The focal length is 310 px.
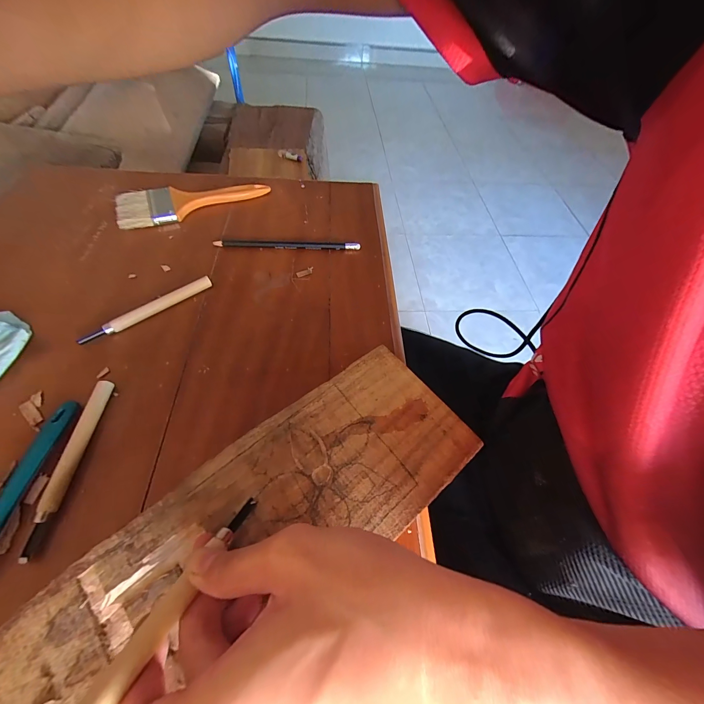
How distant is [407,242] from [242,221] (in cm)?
121.0

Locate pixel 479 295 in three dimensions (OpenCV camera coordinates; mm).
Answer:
(544, -240, 1343)

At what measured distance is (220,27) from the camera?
0.15m

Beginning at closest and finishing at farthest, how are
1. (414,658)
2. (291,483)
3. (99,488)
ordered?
(414,658), (291,483), (99,488)

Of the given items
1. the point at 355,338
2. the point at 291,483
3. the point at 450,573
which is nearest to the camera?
the point at 450,573

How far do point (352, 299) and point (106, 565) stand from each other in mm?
285

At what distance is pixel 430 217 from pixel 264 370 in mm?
1606

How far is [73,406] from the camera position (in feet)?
0.85

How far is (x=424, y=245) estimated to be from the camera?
4.945 feet

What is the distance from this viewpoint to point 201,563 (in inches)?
5.97

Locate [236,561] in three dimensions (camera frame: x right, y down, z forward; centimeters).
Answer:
(-5.1, 9.3, 14.0)

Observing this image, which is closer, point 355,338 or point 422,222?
point 355,338

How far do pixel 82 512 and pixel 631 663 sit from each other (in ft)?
1.02

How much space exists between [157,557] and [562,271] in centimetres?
168.3

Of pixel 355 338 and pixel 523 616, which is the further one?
pixel 355 338

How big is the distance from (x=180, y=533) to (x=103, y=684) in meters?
0.07

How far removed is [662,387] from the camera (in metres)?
0.17

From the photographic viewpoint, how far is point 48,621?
16.1 cm

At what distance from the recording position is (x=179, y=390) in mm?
279

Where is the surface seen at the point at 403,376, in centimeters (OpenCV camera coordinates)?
(4.2, 2.0, 25.5)

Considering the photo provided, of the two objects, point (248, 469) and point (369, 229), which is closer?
point (248, 469)

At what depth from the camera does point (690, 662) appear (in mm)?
117

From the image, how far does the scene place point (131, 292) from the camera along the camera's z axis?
0.34 m
